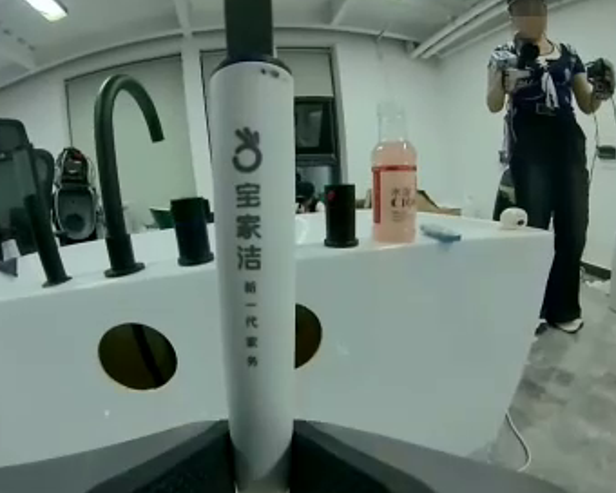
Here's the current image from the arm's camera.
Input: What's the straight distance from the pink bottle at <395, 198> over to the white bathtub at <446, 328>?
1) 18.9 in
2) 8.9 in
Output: 2
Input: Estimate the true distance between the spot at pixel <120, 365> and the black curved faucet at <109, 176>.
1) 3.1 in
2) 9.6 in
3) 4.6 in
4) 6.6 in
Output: 2
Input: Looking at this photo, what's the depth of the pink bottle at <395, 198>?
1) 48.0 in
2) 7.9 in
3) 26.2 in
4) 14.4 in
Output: 4
